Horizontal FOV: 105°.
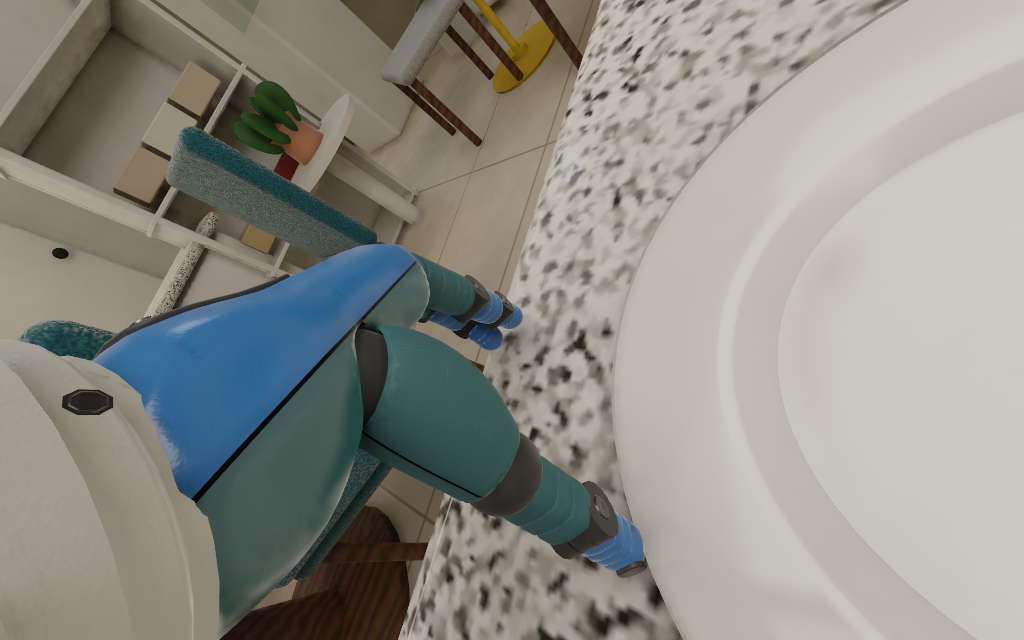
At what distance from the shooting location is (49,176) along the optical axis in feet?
4.528

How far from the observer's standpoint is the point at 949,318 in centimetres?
11.0

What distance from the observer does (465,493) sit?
94 millimetres

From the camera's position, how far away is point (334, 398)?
0.222 feet

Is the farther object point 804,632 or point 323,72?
point 323,72

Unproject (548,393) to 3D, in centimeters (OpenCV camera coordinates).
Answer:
(1.8, 3.7, 20.0)

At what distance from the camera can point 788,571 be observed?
10.5 centimetres

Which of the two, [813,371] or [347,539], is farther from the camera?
[347,539]

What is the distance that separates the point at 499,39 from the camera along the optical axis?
2450mm

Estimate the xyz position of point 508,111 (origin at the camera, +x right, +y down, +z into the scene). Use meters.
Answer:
(-0.018, -1.056, 2.010)

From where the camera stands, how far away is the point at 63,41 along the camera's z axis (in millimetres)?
1394

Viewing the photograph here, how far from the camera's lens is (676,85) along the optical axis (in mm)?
221

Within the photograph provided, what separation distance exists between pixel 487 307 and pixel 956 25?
18.3 centimetres

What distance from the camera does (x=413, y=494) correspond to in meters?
1.399

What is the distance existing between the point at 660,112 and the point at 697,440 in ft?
0.594

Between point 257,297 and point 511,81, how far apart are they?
7.718 feet

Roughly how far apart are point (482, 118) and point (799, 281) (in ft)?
7.666

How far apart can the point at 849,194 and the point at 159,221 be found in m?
2.125

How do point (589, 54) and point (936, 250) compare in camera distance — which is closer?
point (936, 250)

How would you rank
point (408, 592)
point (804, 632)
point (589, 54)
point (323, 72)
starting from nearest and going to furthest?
point (804, 632) → point (589, 54) → point (408, 592) → point (323, 72)

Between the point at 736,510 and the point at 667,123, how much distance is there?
0.624 feet

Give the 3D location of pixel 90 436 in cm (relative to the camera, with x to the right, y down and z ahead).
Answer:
(-4.4, 1.2, 4.1)

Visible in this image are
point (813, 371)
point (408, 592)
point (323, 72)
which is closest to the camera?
point (813, 371)
